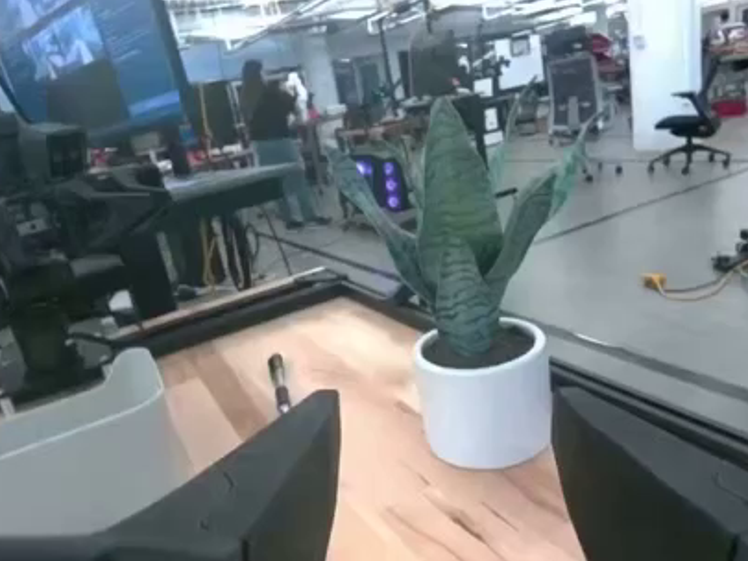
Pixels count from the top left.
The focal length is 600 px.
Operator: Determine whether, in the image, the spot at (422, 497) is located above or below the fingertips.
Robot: below
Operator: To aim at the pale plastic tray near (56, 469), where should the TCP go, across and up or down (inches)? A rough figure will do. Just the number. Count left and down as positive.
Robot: (9, 8)
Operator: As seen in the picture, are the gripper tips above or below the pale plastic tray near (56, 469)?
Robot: above
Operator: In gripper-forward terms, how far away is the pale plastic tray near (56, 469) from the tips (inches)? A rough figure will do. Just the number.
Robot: 10
